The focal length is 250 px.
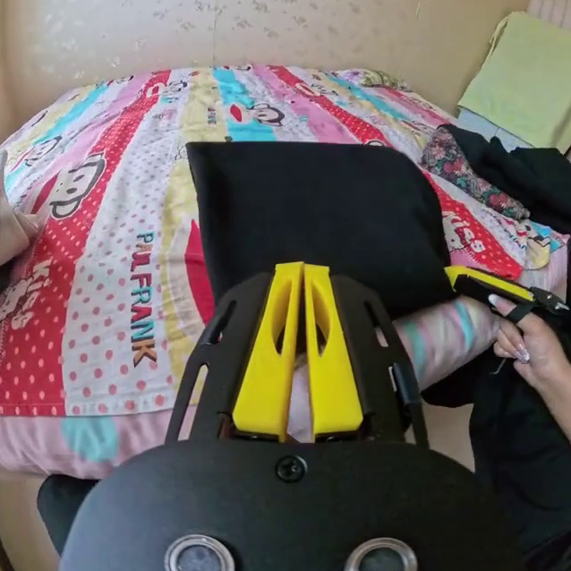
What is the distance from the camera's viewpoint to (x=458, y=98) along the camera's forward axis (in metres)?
1.595

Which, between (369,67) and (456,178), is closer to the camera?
(456,178)

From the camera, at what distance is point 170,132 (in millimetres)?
512

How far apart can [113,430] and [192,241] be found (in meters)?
0.236

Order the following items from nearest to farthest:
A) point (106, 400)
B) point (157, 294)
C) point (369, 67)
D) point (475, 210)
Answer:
point (106, 400), point (157, 294), point (475, 210), point (369, 67)

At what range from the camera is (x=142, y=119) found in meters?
0.561

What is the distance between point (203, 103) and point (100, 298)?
2.431 ft

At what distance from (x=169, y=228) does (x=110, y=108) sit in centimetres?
85.2

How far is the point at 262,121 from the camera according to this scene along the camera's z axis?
60.6 cm

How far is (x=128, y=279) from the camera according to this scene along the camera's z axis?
0.853 feet

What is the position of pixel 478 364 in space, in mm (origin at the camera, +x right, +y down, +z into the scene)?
(401, 173, 421)

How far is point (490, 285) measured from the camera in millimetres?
242

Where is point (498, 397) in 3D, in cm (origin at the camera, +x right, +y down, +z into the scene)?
(39.6, 21.9, 34.2)

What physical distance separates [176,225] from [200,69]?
137.4 centimetres

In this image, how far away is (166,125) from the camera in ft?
1.766

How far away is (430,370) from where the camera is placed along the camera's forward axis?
27.3 centimetres

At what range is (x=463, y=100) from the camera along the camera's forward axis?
1570mm

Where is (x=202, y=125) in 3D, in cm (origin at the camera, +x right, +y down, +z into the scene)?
(-21.8, -40.3, 54.8)

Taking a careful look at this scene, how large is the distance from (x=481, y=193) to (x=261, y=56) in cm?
149.9

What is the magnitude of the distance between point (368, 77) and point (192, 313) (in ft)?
5.564

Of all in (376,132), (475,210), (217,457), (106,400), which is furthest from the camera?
(376,132)

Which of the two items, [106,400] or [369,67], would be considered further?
[369,67]

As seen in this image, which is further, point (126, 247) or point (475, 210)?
point (475, 210)
